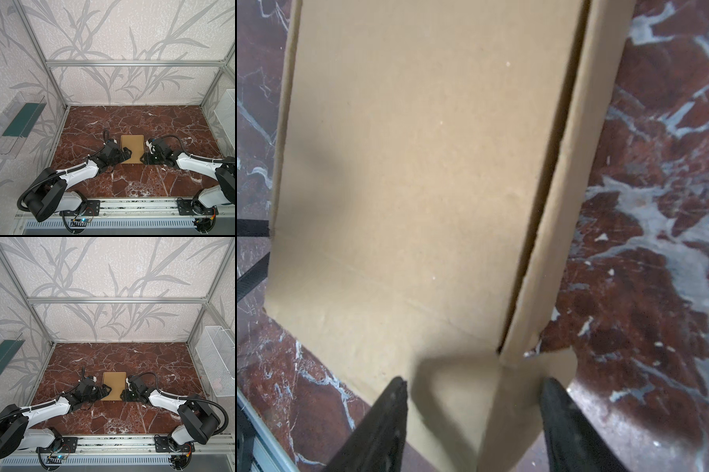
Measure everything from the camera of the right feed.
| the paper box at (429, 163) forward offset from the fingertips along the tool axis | 0.033 meters |
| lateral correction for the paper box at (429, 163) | 0.013 meters left |
